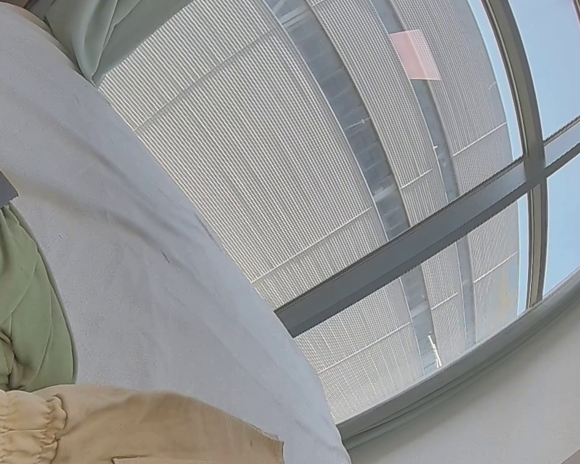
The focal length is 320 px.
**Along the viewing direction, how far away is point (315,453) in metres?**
Approximately 0.657 m

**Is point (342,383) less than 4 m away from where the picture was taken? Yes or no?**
Yes

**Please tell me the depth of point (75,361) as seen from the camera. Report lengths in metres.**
Approximately 0.153 m

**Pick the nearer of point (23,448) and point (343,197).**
Point (23,448)

